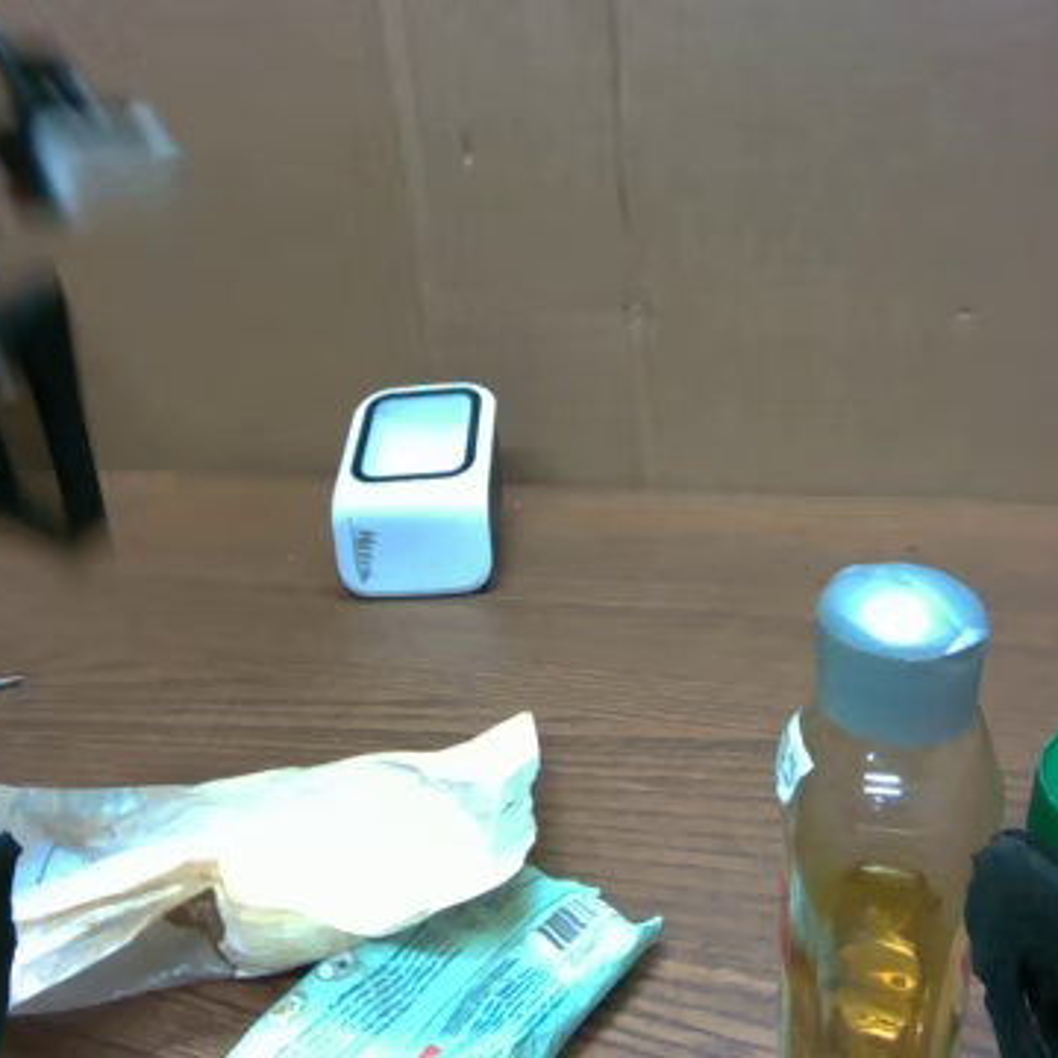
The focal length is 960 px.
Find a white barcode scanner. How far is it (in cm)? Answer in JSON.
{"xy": [415, 489], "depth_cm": 52.7}
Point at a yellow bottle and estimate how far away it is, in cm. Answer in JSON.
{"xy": [891, 794], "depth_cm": 17.9}
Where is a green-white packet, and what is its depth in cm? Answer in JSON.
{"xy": [480, 985], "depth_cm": 27.6}
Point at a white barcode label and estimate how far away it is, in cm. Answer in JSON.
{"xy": [794, 759], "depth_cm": 19.4}
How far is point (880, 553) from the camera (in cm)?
53.0
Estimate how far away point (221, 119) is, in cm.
64.7
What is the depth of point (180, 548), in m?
0.645
